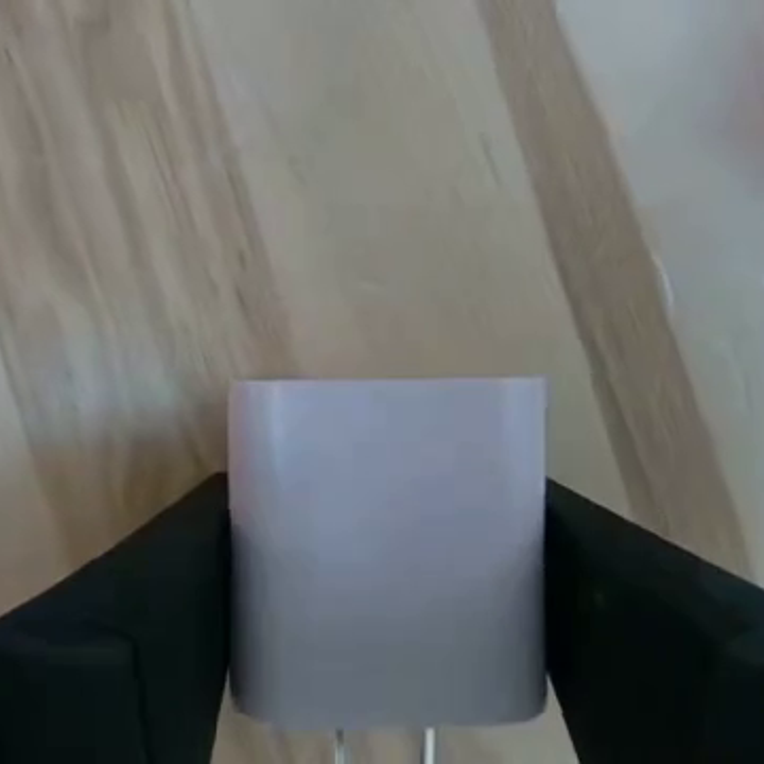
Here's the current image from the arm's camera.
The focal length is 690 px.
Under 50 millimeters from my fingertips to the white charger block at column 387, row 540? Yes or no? yes
